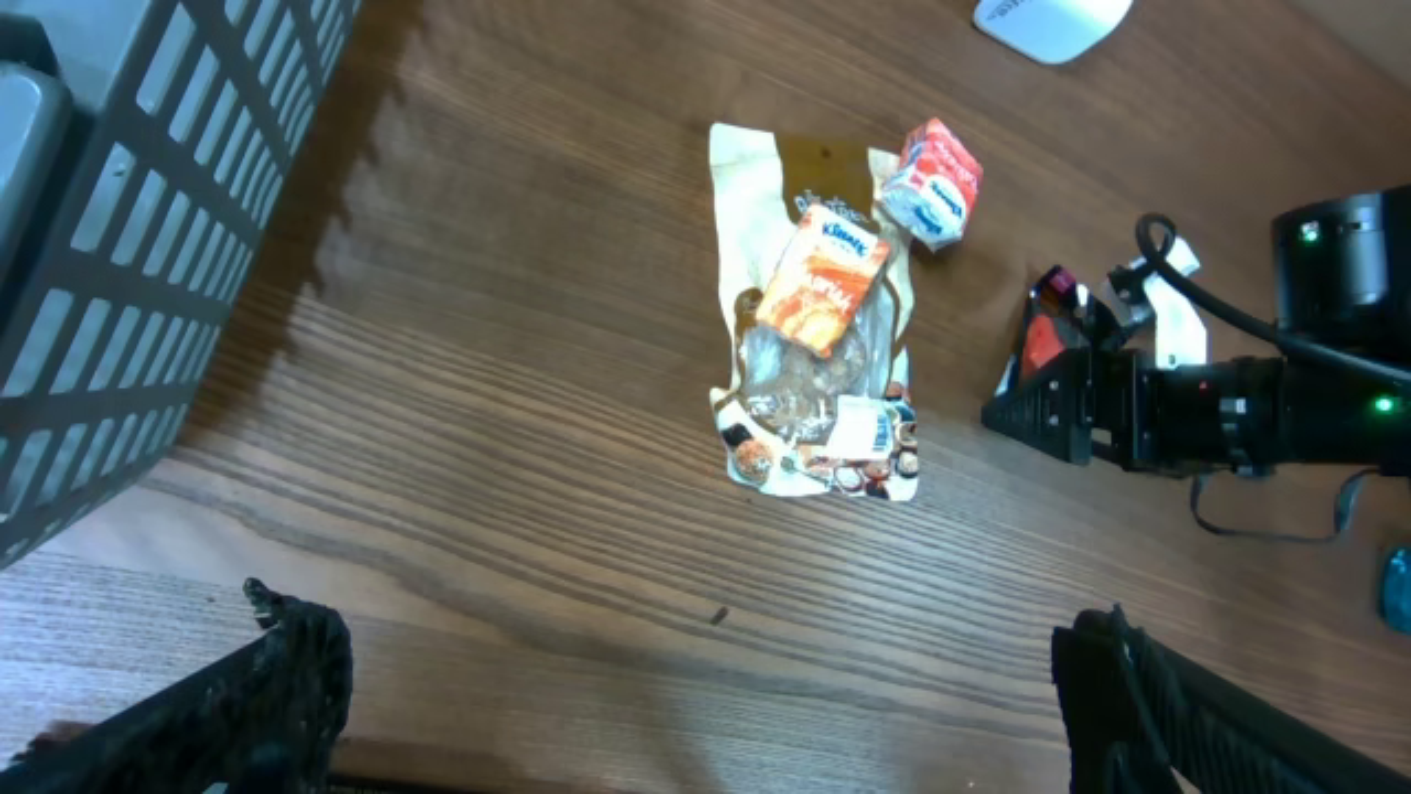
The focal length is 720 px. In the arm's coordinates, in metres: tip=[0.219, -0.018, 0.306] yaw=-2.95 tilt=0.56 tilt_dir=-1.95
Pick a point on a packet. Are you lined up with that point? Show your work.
Packet: at (816, 417)
Spot straight below the gripper: (519, 460)
Error right in the image ≈ 0.173 m
Error up in the image ≈ 0.025 m
Image right, in the arm's axes = (cos(yaw), sin(yaw)) = (cos(-2.95), sin(-2.95)) = (-0.982, -0.190)
Image up, in the arm's axes = (-sin(yaw), cos(yaw)) = (0.190, -0.982)
Move = error right · image right + error up · image up = 0.173 · (-0.982, -0.190) + 0.025 · (0.190, -0.982) = (-0.165, -0.057) m
Target = tip + move = (0.219, -0.018) + (-0.165, -0.057) = (0.054, -0.075) m
Distance to move = √((-0.165)² + (-0.057)²) = 0.175 m
Lined up (within 0.02 m)? 0.175 ≥ 0.02, so no
